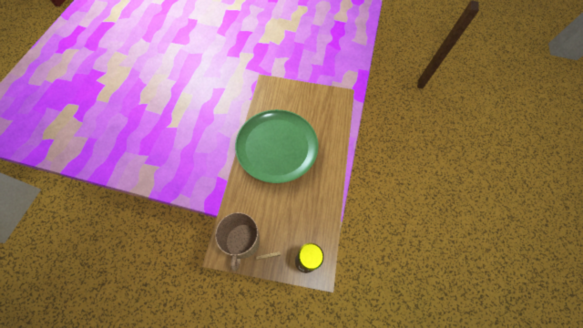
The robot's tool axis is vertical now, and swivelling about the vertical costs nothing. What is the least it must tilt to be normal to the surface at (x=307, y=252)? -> About 1 deg.
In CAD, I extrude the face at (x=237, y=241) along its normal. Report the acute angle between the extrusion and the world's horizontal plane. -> About 90 deg.
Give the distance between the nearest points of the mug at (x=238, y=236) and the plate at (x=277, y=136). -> About 12 cm.
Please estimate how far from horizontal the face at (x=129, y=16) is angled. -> About 0 deg.
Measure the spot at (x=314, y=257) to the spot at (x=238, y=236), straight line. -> About 23 cm.
